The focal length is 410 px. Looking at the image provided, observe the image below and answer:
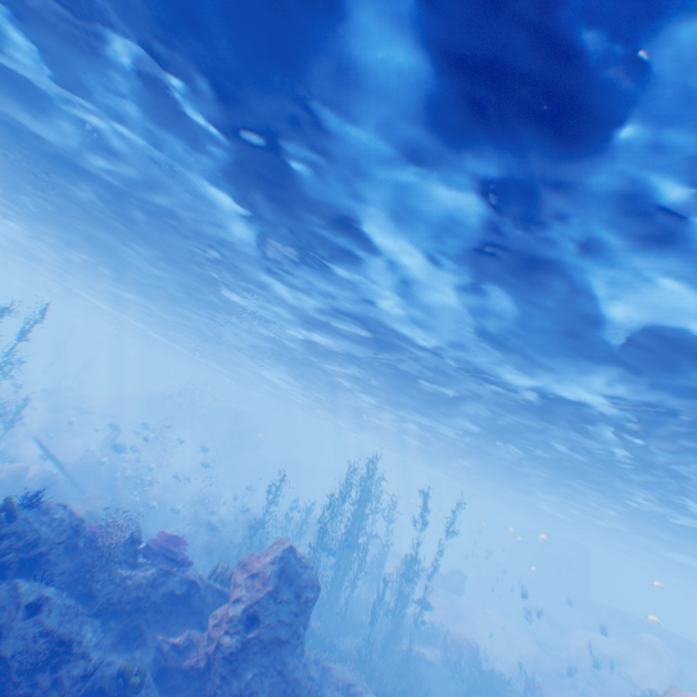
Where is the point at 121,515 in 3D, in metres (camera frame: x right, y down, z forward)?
(-11.93, 8.70, 21.64)

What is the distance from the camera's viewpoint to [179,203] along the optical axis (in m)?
14.0

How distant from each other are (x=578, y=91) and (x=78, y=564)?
14.0 meters

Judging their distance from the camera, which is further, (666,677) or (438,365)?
(666,677)

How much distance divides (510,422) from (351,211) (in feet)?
51.6

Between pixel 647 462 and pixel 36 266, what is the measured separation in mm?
46864

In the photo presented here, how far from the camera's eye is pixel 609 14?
16.0 feet

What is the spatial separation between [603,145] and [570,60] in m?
1.51

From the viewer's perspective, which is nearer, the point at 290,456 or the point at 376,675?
the point at 376,675

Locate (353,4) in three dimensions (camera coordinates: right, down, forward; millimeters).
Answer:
(72, -5081, 5898)

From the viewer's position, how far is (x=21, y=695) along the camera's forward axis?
23.4 ft

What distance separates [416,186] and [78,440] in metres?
37.7

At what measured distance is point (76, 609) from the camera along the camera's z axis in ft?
26.8

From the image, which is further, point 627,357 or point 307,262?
point 307,262

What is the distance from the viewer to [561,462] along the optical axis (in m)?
24.6

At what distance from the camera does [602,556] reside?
214 ft

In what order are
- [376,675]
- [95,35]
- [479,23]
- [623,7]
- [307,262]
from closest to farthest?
[623,7] → [479,23] → [95,35] → [307,262] → [376,675]

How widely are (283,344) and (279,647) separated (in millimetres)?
18142

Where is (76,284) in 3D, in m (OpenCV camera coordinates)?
(-24.58, -5.86, 36.53)

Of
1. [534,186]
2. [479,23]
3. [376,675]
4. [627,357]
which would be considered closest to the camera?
[479,23]

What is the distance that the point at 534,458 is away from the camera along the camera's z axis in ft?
86.8

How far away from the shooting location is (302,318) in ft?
65.2

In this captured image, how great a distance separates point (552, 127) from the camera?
6.44m
